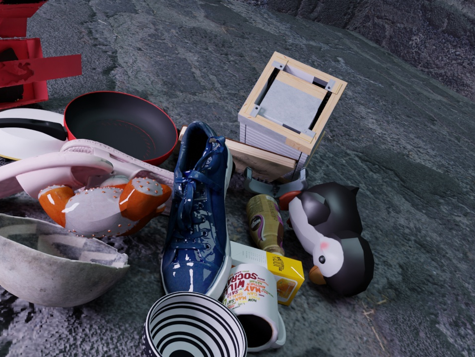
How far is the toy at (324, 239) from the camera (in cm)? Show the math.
Opposite edges: (321, 183), (346, 296)
Actual span across the line of sight ~ 19.3 cm
Apparent span = sqrt((346 - 321)**2 + (296 - 183)**2) = 116 px
Focal length ~ 450 px
Distance = focal length * actual span / apparent span = 450 * 19.3 / 116 = 74.9 cm
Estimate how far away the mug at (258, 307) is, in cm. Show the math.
Opposite edges: (243, 263), (260, 351)
Actual span across the line of sight ~ 12.1 cm
Apparent span = sqrt((260 - 243)**2 + (351 - 263)**2) = 90 px
Distance = focal length * actual span / apparent span = 450 * 12.1 / 90 = 60.5 cm
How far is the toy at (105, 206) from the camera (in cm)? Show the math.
Opposite edges: (38, 201), (171, 192)
Actual span across the line of sight ~ 18.6 cm
Apparent span = sqrt((171 - 38)**2 + (201 - 192)**2) = 133 px
Distance = focal length * actual span / apparent span = 450 * 18.6 / 133 = 62.9 cm
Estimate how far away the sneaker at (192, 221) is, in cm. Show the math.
Opposite edges: (205, 123), (181, 291)
Actual span across the line of sight ~ 24.3 cm
Apparent span = sqrt((205 - 181)**2 + (291 - 123)**2) = 170 px
Distance = focal length * actual span / apparent span = 450 * 24.3 / 170 = 64.3 cm
